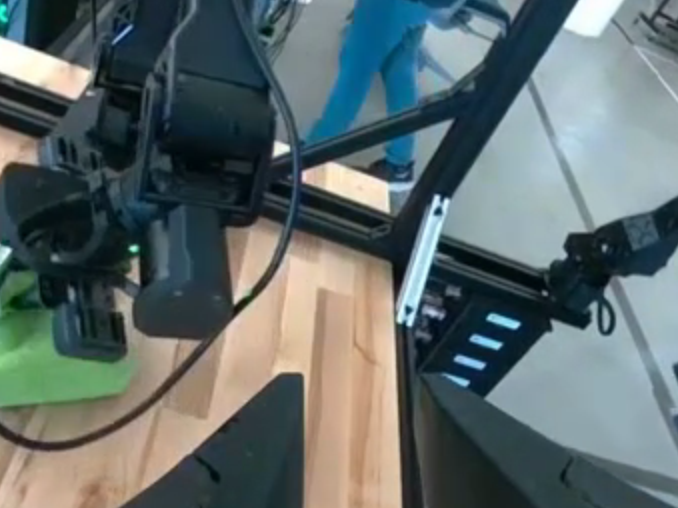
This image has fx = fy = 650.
Find the depth of pixel (529, 397). (Unit: meters) Answer: 2.06 m.
What's the as-the-crow-flies distance from pixel (629, 21) to pixel (495, 201)? (Unit: meters) Answer: Just about 3.76 m.
Report the depth value at pixel (629, 21). (Unit: meters) Answer: I'd estimate 5.61 m.
